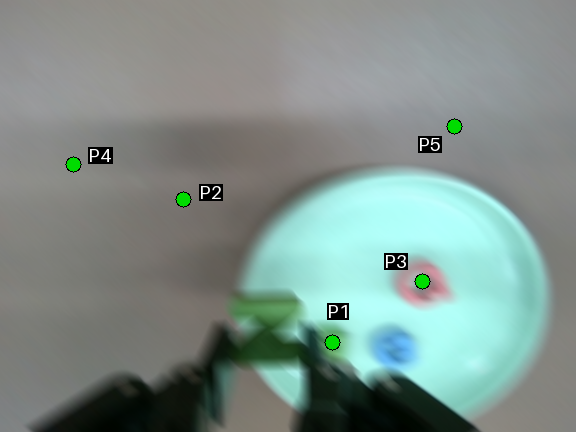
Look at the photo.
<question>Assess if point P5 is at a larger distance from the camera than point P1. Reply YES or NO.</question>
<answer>NO.</answer>
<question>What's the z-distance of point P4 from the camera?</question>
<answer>The range from the camera to point P4 is 9.4 inches.</answer>
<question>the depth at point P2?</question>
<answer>The distance between the lens and point P2 is 9.6 inches.</answer>
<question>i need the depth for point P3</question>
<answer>Relative to the camera, point P3 sits at a depth of 9.6 inches.</answer>
